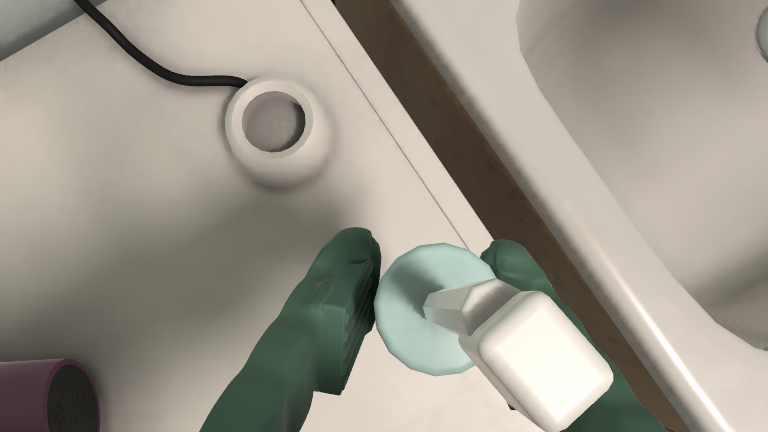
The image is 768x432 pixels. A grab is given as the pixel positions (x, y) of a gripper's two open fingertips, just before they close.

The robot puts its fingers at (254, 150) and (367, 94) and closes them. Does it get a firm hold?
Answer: No

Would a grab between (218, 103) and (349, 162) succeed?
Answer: Yes

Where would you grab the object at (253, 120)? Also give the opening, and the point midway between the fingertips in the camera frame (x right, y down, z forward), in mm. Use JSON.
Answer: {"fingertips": [[221, 168], [339, 105]], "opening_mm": 76, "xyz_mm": [-58, -45, 333]}

